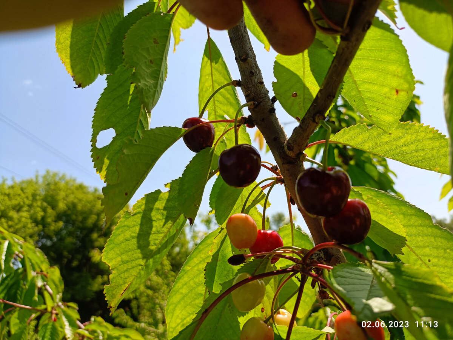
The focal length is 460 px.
- line length the cherry stem at (335, 246) to the dark red cherry at (323, 190): 0.03 m.
- the dark red cherry at (323, 190) width (real): 0.02 m.
- depth reading for the cherry stem at (335, 246): 0.18 m.
- the cluster of cherries at (333, 203) actual length: 0.03 m.
